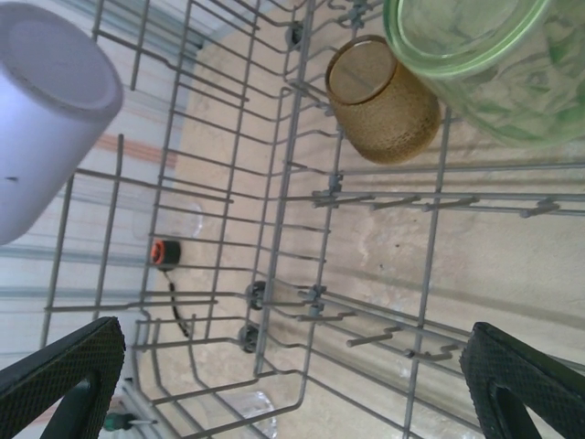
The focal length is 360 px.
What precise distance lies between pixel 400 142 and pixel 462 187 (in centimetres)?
7.9

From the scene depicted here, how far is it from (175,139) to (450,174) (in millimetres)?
617

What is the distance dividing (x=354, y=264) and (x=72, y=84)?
0.925 feet

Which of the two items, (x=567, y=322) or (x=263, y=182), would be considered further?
(x=263, y=182)

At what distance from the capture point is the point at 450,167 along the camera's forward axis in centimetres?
28.5

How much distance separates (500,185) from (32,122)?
0.980ft

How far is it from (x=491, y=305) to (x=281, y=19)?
1.562 ft

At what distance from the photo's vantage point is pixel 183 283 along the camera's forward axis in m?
0.63

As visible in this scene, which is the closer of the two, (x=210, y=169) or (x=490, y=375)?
(x=490, y=375)

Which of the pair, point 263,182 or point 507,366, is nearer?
point 507,366

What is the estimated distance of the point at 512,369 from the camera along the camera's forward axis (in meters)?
0.07

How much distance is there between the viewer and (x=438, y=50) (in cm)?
13.7

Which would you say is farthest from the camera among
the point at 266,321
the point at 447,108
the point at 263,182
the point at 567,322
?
the point at 263,182

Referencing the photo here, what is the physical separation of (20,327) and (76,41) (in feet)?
2.14

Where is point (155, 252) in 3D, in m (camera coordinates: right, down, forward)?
(-0.243, 0.064, 0.648)

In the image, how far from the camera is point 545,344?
0.785ft

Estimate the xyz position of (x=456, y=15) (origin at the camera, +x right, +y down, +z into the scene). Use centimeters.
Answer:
(6.2, -7.5, 13.2)

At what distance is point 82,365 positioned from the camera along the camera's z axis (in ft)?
0.25

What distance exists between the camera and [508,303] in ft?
0.85

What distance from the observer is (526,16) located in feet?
0.38

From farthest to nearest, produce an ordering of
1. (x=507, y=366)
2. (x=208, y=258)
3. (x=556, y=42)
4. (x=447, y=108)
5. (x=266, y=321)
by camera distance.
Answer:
1. (x=208, y=258)
2. (x=266, y=321)
3. (x=447, y=108)
4. (x=556, y=42)
5. (x=507, y=366)

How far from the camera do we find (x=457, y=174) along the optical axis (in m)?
0.30

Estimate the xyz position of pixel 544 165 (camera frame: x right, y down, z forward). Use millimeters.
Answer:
(170, -35, 239)
